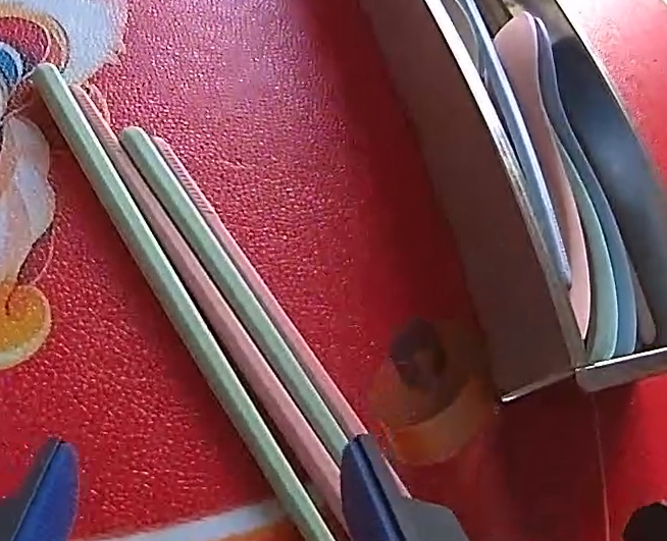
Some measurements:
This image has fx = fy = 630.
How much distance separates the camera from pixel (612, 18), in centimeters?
38.6 cm
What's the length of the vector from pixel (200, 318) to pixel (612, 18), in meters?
0.379 m
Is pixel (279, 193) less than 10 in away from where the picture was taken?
yes
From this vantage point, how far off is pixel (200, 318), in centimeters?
15.5 cm
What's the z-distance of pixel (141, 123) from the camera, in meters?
0.179 m
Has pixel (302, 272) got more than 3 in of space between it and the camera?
yes
